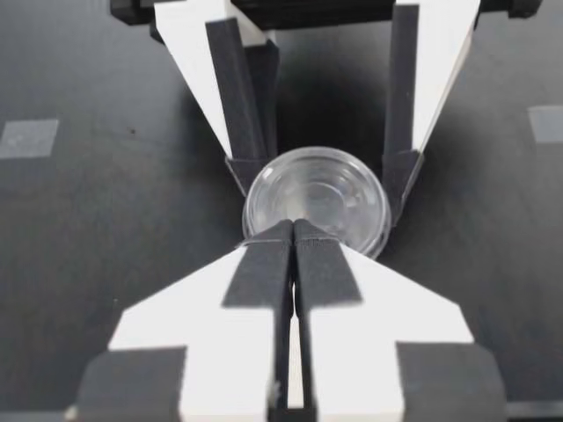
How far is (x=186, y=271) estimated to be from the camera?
0.200 m

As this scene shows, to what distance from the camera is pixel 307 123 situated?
0.755 feet

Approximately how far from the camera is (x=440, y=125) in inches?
8.93

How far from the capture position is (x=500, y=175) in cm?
21.5

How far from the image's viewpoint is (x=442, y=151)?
0.221 metres

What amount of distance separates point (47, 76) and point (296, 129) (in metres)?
0.115

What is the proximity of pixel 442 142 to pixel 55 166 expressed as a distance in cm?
15.5

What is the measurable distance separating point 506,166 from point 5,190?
0.195 meters

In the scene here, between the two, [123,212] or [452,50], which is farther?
[123,212]

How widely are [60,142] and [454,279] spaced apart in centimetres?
16.4

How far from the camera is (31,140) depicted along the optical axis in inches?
9.11

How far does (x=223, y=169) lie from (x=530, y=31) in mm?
150

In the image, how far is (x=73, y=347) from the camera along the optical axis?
189 millimetres

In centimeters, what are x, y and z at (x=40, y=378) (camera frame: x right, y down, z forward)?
(-8.5, 5.6, 18.5)

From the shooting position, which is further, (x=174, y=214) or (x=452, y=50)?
(x=174, y=214)

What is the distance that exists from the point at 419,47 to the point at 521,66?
0.109m

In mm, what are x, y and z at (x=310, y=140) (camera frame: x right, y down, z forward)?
(5, -27, 226)

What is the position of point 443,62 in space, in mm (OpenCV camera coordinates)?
(39, -40, 152)

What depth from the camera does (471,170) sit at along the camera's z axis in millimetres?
216

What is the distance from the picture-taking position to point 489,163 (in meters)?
0.218
